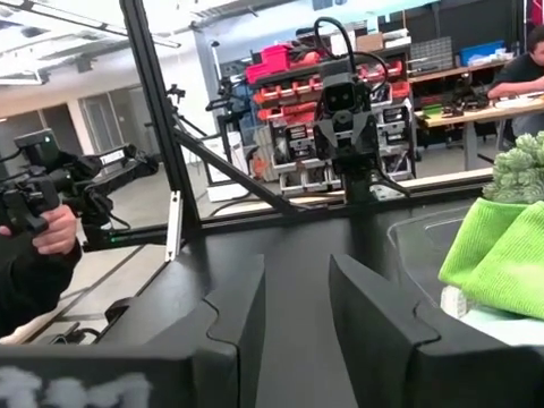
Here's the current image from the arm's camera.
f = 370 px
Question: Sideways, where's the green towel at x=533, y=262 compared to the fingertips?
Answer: 0.187 m right

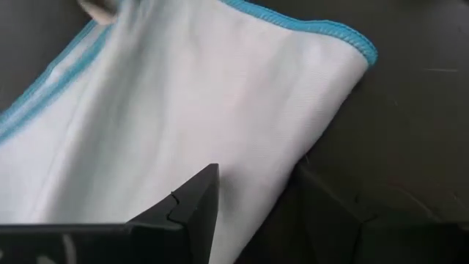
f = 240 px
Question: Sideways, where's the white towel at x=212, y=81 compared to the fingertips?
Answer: 0.022 m left

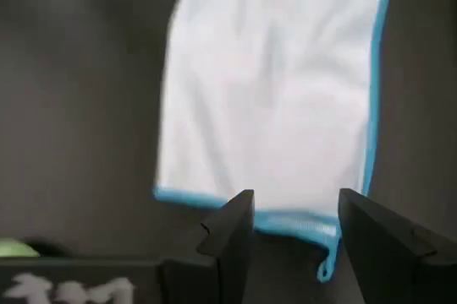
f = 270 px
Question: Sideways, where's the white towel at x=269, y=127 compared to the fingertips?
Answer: 0.010 m left

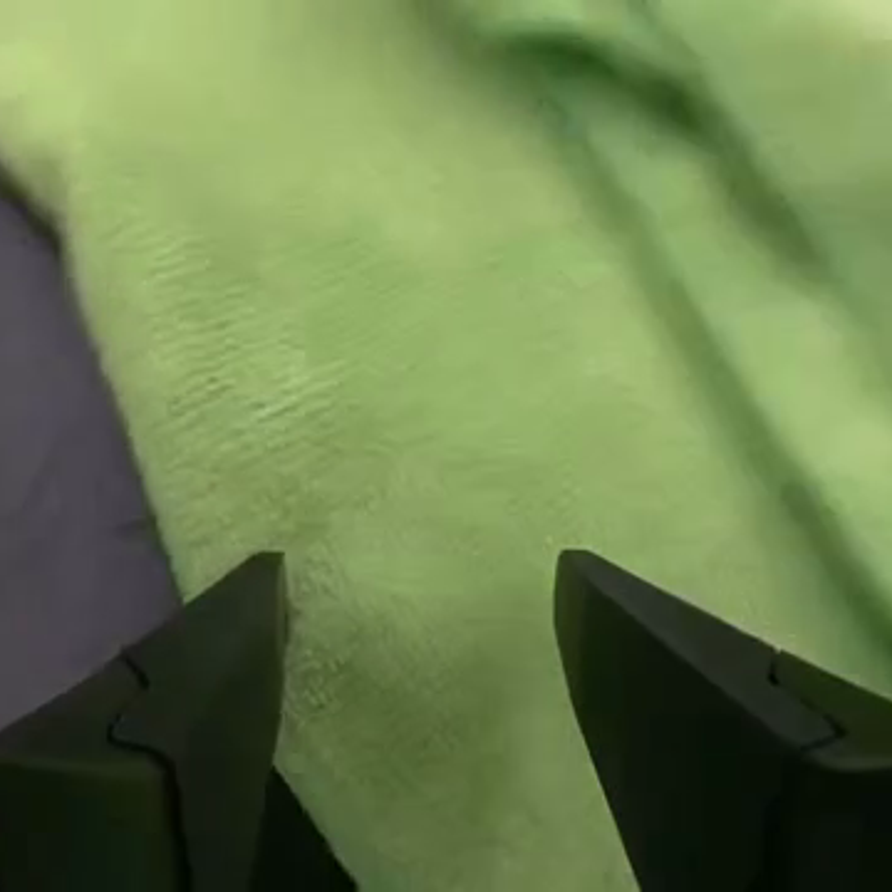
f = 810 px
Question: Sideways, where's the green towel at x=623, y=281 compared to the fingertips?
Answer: 0.038 m right

